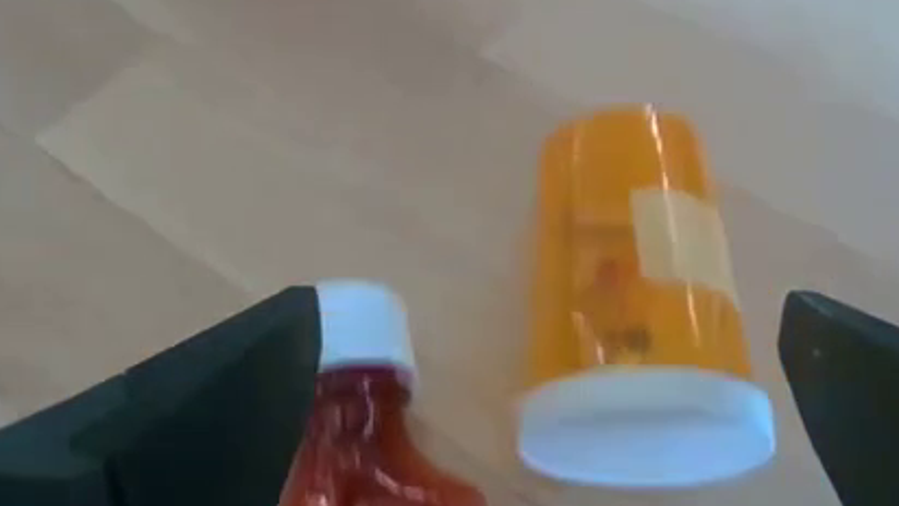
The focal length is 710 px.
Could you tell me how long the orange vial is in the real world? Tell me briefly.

Approximately 7.7 cm.

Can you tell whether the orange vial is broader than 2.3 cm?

Yes.

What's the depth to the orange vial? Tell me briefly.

Somewhere near 12.2 cm.

